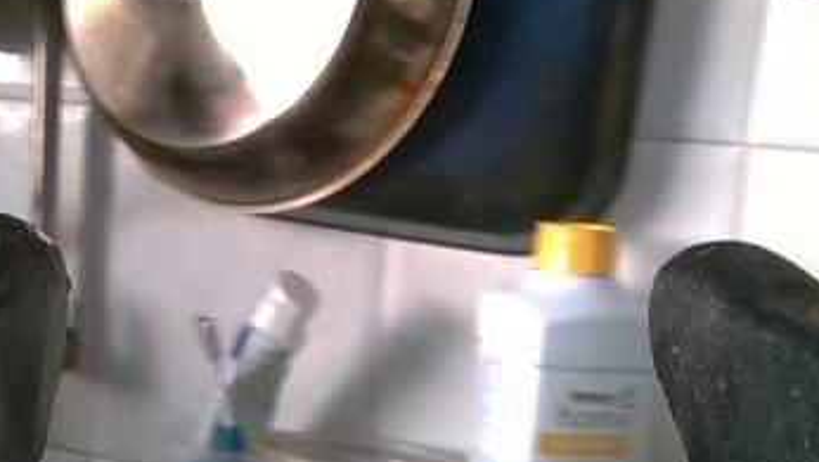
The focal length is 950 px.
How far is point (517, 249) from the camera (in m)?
0.54
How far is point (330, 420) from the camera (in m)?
0.59
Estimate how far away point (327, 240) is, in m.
0.59
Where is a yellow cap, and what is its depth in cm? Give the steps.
Pixel: (571, 249)
Edges: (536, 249), (616, 249)
Apparent size = 616 − 536 = 80 px
True size ≈ 3.9 cm
Depth = focal length × true size ÷ apparent size = 950 × 3.9 ÷ 80 = 46.3 cm
